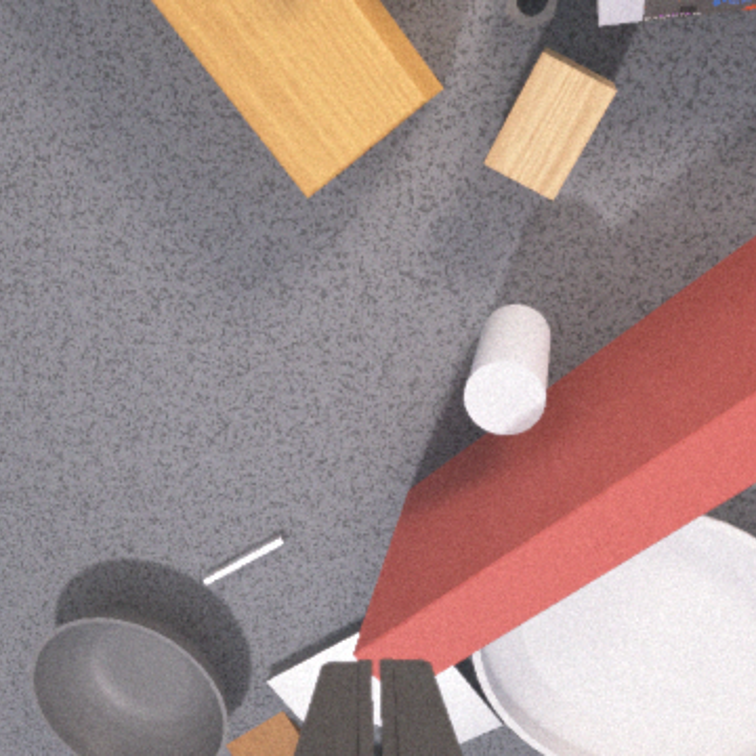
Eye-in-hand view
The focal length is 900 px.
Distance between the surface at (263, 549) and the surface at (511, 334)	8 inches
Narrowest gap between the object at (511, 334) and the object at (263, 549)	6 inches
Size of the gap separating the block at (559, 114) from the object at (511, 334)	2 inches
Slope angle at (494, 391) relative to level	0 deg
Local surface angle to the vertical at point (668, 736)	65 deg
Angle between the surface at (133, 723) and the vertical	58 deg
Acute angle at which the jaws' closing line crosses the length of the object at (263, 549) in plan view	35 deg
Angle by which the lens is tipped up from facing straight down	26 deg
